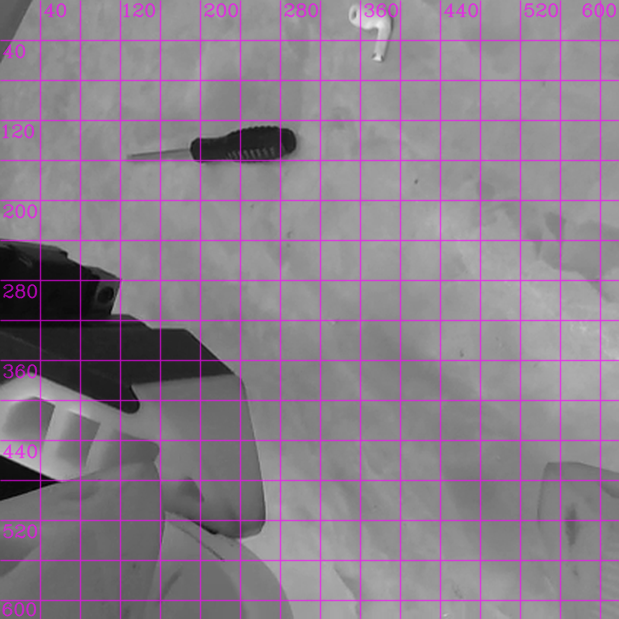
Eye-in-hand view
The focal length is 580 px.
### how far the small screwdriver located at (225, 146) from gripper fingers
about 11.0 inches

